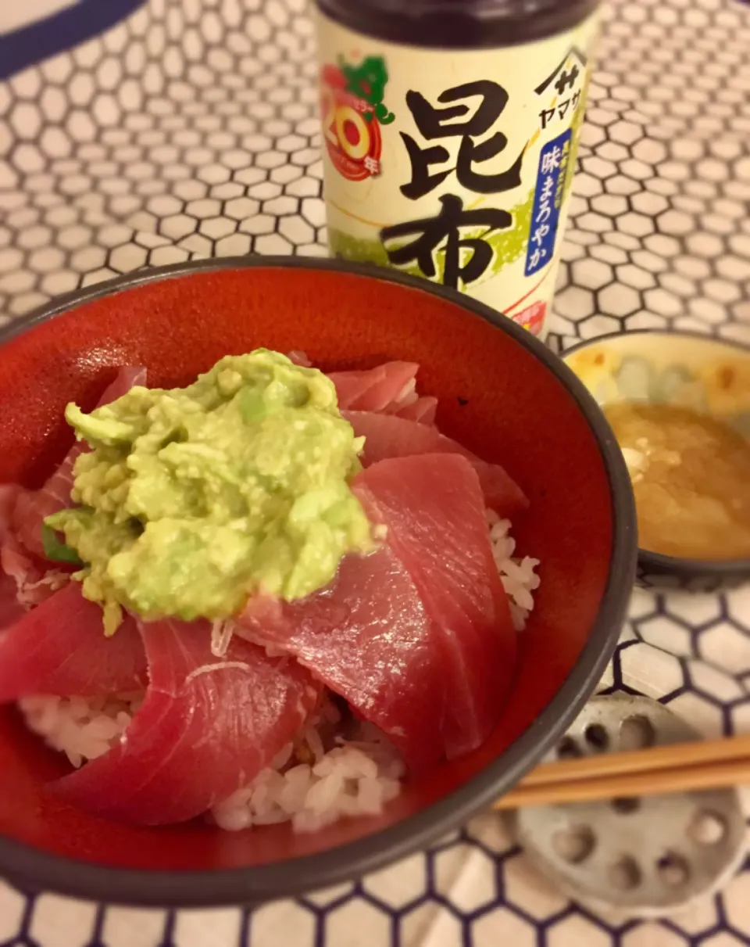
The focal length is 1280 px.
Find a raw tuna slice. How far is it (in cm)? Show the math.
Pixel: (450, 582)
Edge pixels: (416, 457), (490, 732)
Apparent span = sqrt((490 - 416)^2 + (732 - 457)^2) = 285 px
Physical span ≈ 6.7 cm
Distance = focal length * physical span / apparent span = 1280 * 6.7 / 285 = 30.1 cm
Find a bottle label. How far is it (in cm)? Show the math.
Pixel: (453, 160)
Edge pixels: (317, 23), (558, 263)
Apparent span = sqrt((558 - 317)^2 + (263 - 23)^2) = 340 px
Physical span ≈ 8.4 cm
Distance = focal length * physical span / apparent span = 1280 * 8.4 / 340 = 31.6 cm
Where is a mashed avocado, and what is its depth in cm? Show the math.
Pixel: (212, 490)
Edge pixels: (68, 544), (360, 439)
Apparent span = sqrt((360 - 68)^2 + (544 - 439)^2) = 310 px
Physical span ≈ 7.0 cm
Distance = focal length * physical span / apparent span = 1280 * 7.0 / 310 = 28.9 cm
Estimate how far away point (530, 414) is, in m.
0.326
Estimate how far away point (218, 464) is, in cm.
28.5
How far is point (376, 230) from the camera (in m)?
0.335
